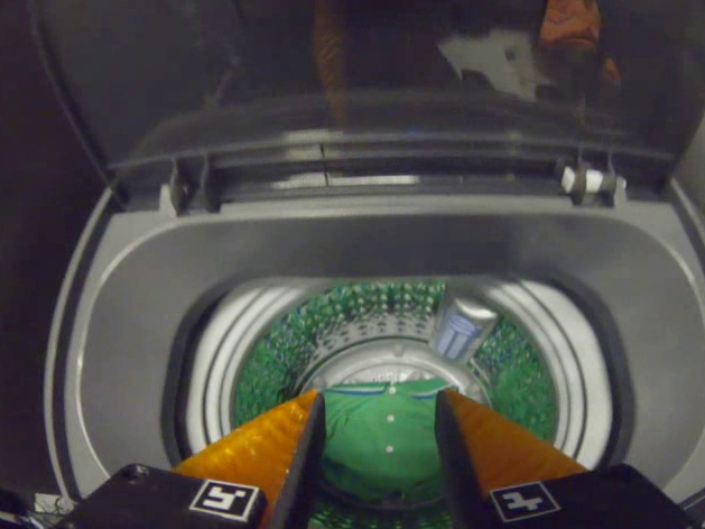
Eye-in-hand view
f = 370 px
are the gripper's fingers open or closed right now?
open
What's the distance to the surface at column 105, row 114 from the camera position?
~0.157 m
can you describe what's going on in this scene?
a gripper with orange fingers is reaching down into a grey top-loading washing machine with its dark lid raised. inside the round metal drum there's a green garment with buttons down the front and a striped collar. the drum walls have lots of holes and reflect the green.
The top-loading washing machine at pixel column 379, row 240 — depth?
~0.187 m
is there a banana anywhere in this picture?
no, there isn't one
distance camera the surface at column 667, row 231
~0.147 m
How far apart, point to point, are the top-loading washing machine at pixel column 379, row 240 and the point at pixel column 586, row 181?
~0.117 m
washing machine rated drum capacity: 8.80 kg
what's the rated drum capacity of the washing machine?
8.80 kg
